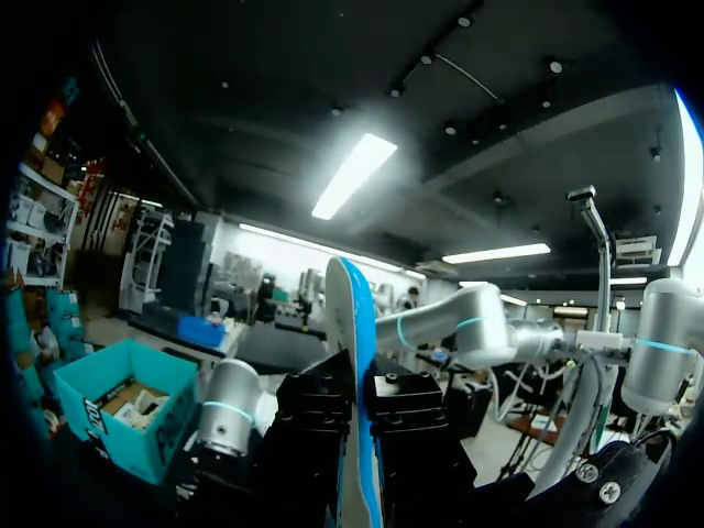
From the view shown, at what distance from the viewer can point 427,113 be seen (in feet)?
5.797

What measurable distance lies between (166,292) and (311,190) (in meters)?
2.805

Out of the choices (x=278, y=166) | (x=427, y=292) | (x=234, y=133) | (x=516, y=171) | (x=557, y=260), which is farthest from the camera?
(x=427, y=292)

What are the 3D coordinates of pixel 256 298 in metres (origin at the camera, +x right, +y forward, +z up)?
(-2.007, 4.261, -0.558)

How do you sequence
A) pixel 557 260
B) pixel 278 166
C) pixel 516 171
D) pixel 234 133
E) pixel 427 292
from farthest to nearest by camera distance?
pixel 427 292, pixel 557 260, pixel 278 166, pixel 234 133, pixel 516 171

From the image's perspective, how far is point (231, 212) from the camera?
4321 mm

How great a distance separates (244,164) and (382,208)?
2339mm

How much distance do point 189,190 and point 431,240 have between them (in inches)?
207.29

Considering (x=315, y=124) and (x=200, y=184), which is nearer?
(x=315, y=124)

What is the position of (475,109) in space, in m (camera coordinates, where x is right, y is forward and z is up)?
(1.049, 1.520, 1.443)

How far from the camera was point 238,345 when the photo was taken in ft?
4.526

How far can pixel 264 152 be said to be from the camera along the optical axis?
2.734 meters

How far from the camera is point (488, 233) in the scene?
11.648 feet

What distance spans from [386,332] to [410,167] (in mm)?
2504

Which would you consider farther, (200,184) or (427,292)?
(427,292)

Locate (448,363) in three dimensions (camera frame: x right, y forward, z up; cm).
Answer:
(88.5, 205.7, -92.3)

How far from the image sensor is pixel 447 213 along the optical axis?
3.343m

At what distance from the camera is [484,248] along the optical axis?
401.2 cm

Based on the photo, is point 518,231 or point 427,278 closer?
point 518,231

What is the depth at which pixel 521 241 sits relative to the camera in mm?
3412

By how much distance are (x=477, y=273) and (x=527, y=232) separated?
209.8cm

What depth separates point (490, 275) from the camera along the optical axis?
16.732 ft

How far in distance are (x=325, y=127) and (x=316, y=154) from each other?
1.728ft
